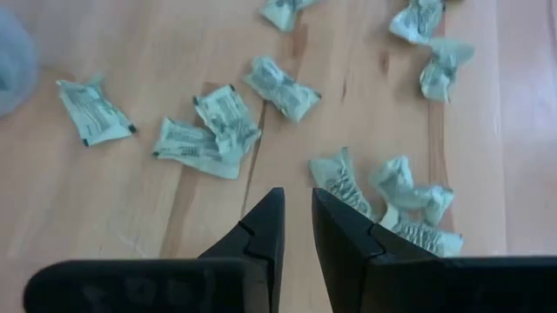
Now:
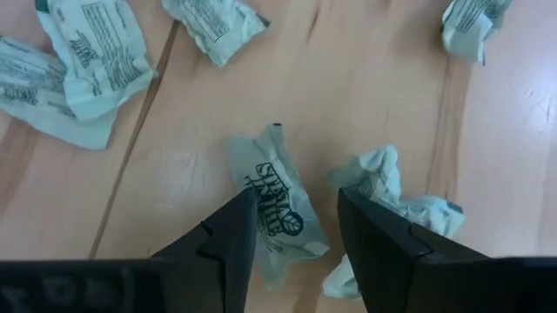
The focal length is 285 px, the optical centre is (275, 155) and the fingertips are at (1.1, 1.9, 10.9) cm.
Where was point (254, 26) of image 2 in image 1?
[313, 99]
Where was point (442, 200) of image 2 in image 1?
[438, 185]
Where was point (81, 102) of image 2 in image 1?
[226, 152]
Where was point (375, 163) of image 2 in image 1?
[396, 166]
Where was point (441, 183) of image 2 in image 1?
[437, 175]
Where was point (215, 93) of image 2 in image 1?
[294, 138]
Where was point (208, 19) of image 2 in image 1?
[287, 98]
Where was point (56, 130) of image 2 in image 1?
[211, 170]
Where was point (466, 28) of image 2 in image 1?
[435, 84]
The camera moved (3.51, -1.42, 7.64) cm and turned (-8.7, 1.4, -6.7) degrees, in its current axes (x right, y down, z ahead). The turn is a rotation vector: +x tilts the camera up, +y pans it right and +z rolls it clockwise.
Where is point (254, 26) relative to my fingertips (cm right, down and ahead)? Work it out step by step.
Same point in image 1: (313, 99)
Lens distortion: small
With the camera's turn undone = (313, 99) rotated by (8.7, -1.4, 6.7) degrees = (316, 57)
Parallax in x = 316 - 254 = 62 px
Pixels from centre = 316 - 275 = 41 px
Depth = (focal length · move right - pixels from centre · move ahead) / parallax = (285 · 3.51 - 41 · 7.64) / 62 = (1000.35 - 313.24) / 62 = 687.11 / 62 = 11.1 cm
Right of the camera = (x - centre x) · depth / focal length = (254 - 275) · 11.1 / 285 = -0.8 cm
Down from the camera = (y - centre y) · depth / focal length = (26 - 155) · 11.1 / 285 = -5.0 cm
Offset = (right, down, depth) - fingertips = (-0.8, -5.0, 11.1) - (1.1, 1.9, 10.9) = (-1.9, -6.9, 0.2) cm
Would closing now pinch that exact spot? no
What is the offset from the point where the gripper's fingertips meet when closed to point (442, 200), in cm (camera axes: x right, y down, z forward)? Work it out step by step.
Same point in image 1: (438, 185)
Lens distortion: small
With the camera's turn undone = (438, 185) rotated by (8.7, -1.4, 6.7) degrees = (425, 160)
Parallax in y = 160 - 200 = -40 px
Pixels from centre = 160 - 155 = 5 px
Depth = (focal length · move down - pixels from centre · move ahead) / parallax = (285 · (-1.42) - 5 · 7.64) / (-40) = (-404.7 - 38.2) / (-40) = -442.9 / (-40) = 11.1 cm
Right of the camera = (x - centre x) · depth / focal length = (442 - 275) · 11.1 / 285 = 6.5 cm
Down from the camera = (y - centre y) · depth / focal length = (200 - 155) · 11.1 / 285 = 1.8 cm
Offset = (right, down, depth) - fingertips = (6.5, 1.8, 11.1) - (1.1, 1.9, 10.9) = (5.4, -0.1, 0.2) cm
Would closing now pinch that exact spot? no
